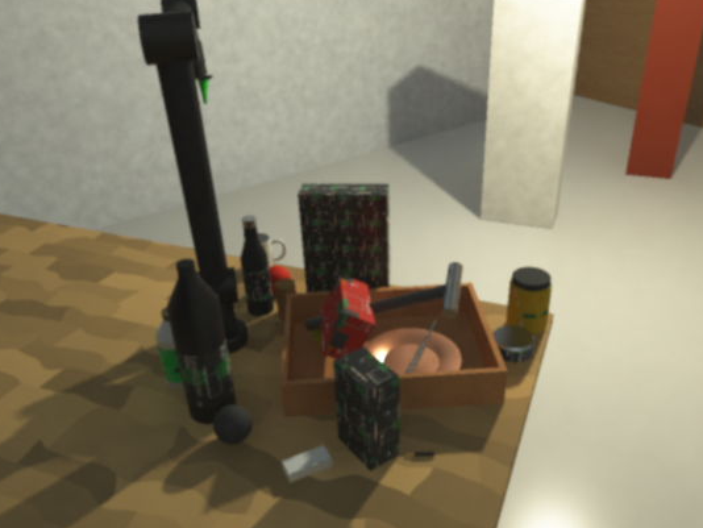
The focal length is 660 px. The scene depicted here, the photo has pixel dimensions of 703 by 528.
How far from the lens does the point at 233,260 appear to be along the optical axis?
67.22 inches

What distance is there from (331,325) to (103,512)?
489mm

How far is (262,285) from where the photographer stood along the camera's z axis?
1.44 metres

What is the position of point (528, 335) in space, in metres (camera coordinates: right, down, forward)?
(0.353, 0.142, 1.317)

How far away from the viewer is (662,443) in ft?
6.38

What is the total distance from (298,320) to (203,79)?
2.143 feet

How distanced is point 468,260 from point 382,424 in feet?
6.42

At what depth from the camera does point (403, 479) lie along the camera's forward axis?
1054mm

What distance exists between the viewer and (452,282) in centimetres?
116.0

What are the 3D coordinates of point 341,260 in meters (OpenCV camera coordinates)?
(-0.022, -0.008, 1.422)

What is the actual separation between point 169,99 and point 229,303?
0.45 meters

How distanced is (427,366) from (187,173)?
0.58 meters

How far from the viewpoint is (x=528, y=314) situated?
4.409ft

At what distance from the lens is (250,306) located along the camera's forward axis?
1.47 meters

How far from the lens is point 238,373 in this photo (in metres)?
1.30

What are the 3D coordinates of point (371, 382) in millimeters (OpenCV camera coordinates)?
(31, 181, 1003)

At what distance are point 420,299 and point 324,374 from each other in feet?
0.83

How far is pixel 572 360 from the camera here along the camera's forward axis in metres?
2.29
